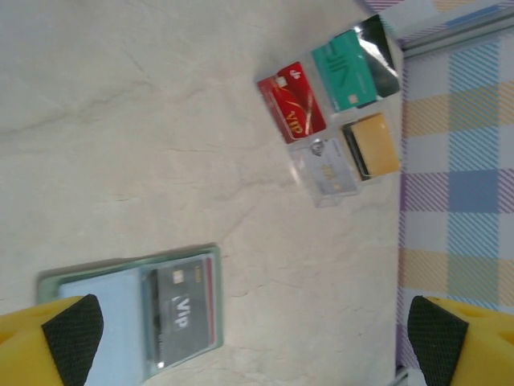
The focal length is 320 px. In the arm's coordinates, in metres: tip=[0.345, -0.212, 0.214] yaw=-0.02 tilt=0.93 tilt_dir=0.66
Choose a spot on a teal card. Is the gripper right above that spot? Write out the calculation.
Teal card: at (347, 74)
Going straight down, the gripper lands at: (60, 257)
Gap right in the image ≈ 0.269 m
Gap up in the image ≈ 0.196 m
Image right, in the arm's axes = (cos(yaw), sin(yaw)) = (cos(-0.02), sin(-0.02)) = (1.000, -0.020)
Image up, in the arm's axes = (-sin(yaw), cos(yaw)) = (0.020, 1.000)
Move = gap right × image right + gap up × image up = 0.269 × (1.000, -0.020) + 0.196 × (0.020, 1.000) = (0.273, 0.191) m
New position = tip + move = (0.345, -0.212) + (0.273, 0.191) = (0.618, -0.021) m
Length of the move = √(0.273² + 0.191²) = 0.333 m
Lined up (within 0.02 m)? 0.333 ≥ 0.02, so no
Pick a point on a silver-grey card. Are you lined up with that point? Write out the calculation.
Silver-grey card: at (325, 166)
Going straight down, the gripper lands at: (60, 257)
Gap right in the image ≈ 0.302 m
Gap up in the image ≈ 0.096 m
Image right, in the arm's axes = (cos(yaw), sin(yaw)) = (cos(-0.02), sin(-0.02)) = (1.000, -0.020)
Image up, in the arm's axes = (-sin(yaw), cos(yaw)) = (0.020, 1.000)
Move = gap right × image right + gap up × image up = 0.302 × (1.000, -0.020) + 0.096 × (0.020, 1.000) = (0.304, 0.090) m
New position = tip + move = (0.345, -0.212) + (0.304, 0.090) = (0.649, -0.122) m
Length of the move = √(0.304² + 0.090²) = 0.317 m
Lined up (within 0.02 m)? 0.317 ≥ 0.02, so no
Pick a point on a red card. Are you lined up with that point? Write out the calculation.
Red card: at (293, 104)
Going straight down, the gripper lands at: (60, 257)
Gap right in the image ≈ 0.229 m
Gap up in the image ≈ 0.163 m
Image right, in the arm's axes = (cos(yaw), sin(yaw)) = (cos(-0.02), sin(-0.02)) = (1.000, -0.020)
Image up, in the arm's axes = (-sin(yaw), cos(yaw)) = (0.020, 1.000)
Move = gap right × image right + gap up × image up = 0.229 × (1.000, -0.020) + 0.163 × (0.020, 1.000) = (0.232, 0.158) m
New position = tip + move = (0.345, -0.212) + (0.232, 0.158) = (0.577, -0.054) m
Length of the move = √(0.232² + 0.158²) = 0.281 m
Lined up (within 0.02 m)? 0.281 ≥ 0.02, so no
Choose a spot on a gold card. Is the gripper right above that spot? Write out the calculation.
Gold card: at (373, 145)
Going straight down, the gripper lands at: (60, 257)
Gap right in the image ≈ 0.334 m
Gap up in the image ≈ 0.122 m
Image right, in the arm's axes = (cos(yaw), sin(yaw)) = (cos(-0.02), sin(-0.02)) = (1.000, -0.020)
Image up, in the arm's axes = (-sin(yaw), cos(yaw)) = (0.020, 1.000)
Move = gap right × image right + gap up × image up = 0.334 × (1.000, -0.020) + 0.122 × (0.020, 1.000) = (0.336, 0.115) m
New position = tip + move = (0.345, -0.212) + (0.336, 0.115) = (0.681, -0.097) m
Length of the move = √(0.336² + 0.115²) = 0.355 m
Lined up (within 0.02 m)? 0.355 ≥ 0.02, so no
